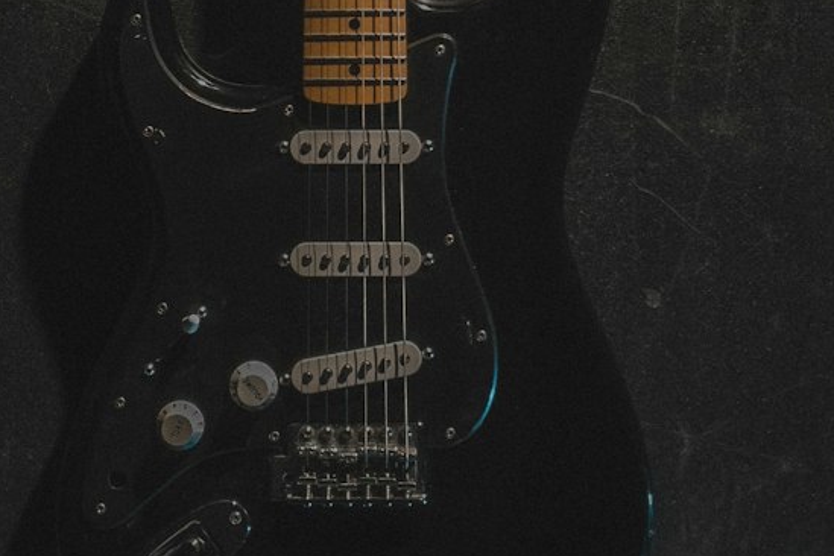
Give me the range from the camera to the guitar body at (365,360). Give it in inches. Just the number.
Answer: 44.7
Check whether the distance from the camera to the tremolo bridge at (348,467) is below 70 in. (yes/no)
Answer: Yes.
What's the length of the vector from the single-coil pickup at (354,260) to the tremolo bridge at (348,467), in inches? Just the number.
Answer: 4.2
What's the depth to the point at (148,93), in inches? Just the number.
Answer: 44.6
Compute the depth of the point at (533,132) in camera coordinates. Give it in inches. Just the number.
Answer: 45.3
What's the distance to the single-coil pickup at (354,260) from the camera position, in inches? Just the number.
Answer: 44.8
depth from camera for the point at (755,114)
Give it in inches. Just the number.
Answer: 47.5
